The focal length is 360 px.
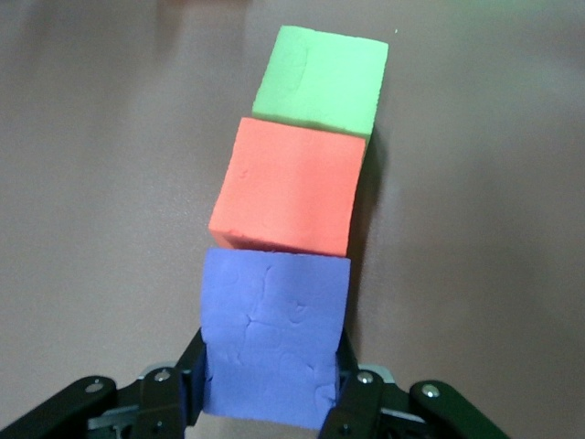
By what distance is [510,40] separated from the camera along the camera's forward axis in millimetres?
272

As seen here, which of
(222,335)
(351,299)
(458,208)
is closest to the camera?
(222,335)

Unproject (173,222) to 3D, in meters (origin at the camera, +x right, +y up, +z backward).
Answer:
(-0.073, 0.001, -0.213)

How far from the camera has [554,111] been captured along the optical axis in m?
0.254

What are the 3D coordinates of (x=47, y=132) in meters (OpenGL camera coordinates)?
(-0.159, 0.059, -0.226)

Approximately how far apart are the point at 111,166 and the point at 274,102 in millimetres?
118

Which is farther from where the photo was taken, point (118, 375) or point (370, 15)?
point (370, 15)

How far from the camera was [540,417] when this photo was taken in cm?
19.3

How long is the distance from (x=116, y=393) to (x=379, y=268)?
14.9cm

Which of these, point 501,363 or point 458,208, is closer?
point 501,363

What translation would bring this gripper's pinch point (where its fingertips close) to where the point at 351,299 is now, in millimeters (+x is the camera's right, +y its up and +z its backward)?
(43, 18, -42)

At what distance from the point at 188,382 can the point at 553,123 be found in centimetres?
28.5

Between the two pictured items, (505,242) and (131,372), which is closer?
(131,372)

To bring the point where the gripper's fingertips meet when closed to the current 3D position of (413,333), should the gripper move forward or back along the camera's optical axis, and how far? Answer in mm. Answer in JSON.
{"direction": "forward", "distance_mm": 38}

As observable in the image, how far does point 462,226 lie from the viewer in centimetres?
22.4

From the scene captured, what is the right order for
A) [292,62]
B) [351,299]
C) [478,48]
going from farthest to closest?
[478,48] > [351,299] > [292,62]

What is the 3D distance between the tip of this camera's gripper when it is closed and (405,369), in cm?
8.1

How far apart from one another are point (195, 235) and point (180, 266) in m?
0.020

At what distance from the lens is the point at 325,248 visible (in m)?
0.150

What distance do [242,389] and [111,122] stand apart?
0.191 m

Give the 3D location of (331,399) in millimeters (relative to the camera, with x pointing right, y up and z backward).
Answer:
(13, -63, -127)

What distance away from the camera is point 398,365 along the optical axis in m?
0.197

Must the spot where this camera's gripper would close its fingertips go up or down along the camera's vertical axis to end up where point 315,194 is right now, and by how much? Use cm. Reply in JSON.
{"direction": "up", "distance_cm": 7.5}

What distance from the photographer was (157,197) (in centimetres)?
21.7

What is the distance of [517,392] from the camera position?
0.196 m

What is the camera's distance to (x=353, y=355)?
0.438ft

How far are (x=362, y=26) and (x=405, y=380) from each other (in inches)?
9.73
